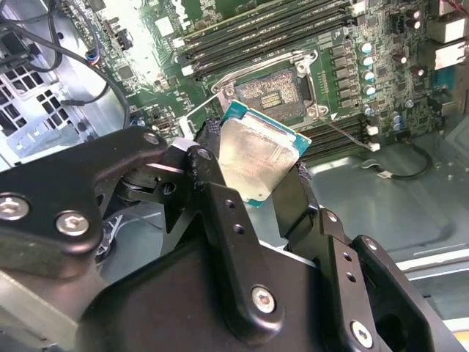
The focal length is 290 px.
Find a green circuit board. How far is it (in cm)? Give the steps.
Position in the image: (342, 73)
Edges: (114, 79), (453, 79)
Apparent span = 453 - 114 = 339 px
True span: about 31.4 cm
Distance = focal length * true span / apparent span = 290 * 31.4 / 339 = 26.9 cm
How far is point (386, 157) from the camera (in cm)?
30.2
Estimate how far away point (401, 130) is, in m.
0.30
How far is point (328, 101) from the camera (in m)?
0.29
